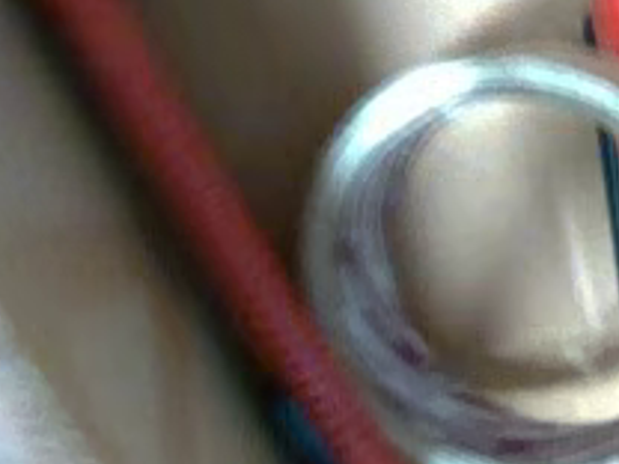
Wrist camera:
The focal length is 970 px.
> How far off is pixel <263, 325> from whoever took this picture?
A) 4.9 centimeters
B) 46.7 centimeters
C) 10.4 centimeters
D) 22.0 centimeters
D)
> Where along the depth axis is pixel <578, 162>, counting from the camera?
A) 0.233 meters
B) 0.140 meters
A)
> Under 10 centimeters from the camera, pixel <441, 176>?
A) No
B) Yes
A)
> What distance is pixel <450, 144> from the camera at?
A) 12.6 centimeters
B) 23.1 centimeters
B)
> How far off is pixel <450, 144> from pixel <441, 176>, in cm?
0.8 centimeters
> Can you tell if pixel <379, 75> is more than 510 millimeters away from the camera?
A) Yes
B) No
B)
